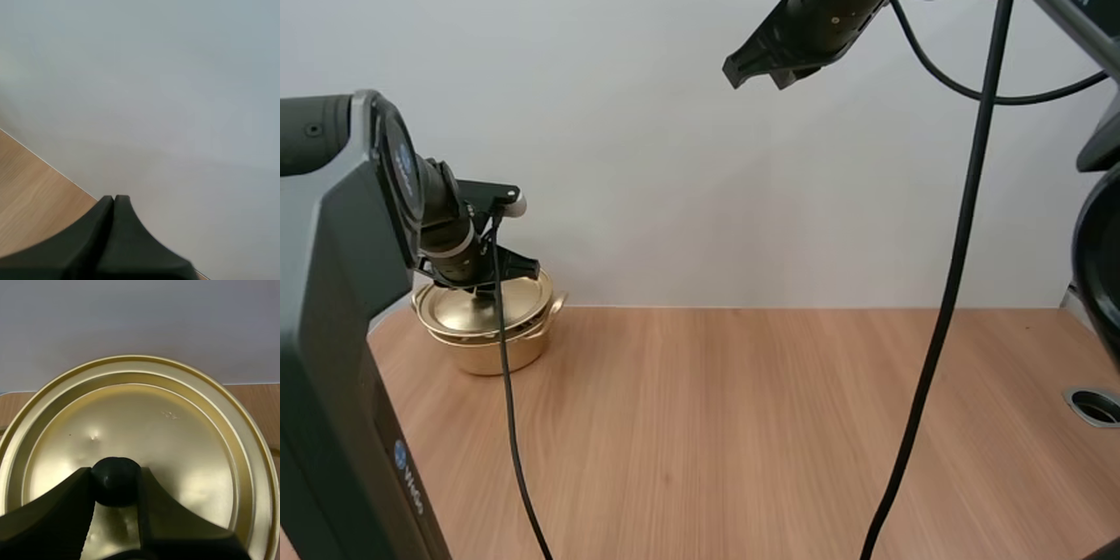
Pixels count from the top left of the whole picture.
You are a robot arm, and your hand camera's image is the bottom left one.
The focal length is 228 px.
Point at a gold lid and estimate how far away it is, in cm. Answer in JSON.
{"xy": [182, 431], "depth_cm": 15.8}
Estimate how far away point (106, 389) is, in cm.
17.5
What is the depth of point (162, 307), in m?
0.149
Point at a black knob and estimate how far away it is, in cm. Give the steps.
Position in the image: (115, 481)
Edge pixels: (115, 456), (115, 506)
Size in pixels = 506 - 456 = 50 px
Physical size ~ 2.6 cm
Depth = focal length * physical size / size in pixels = 228 * 2.6 / 50 = 11.9 cm
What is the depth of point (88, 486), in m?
0.117
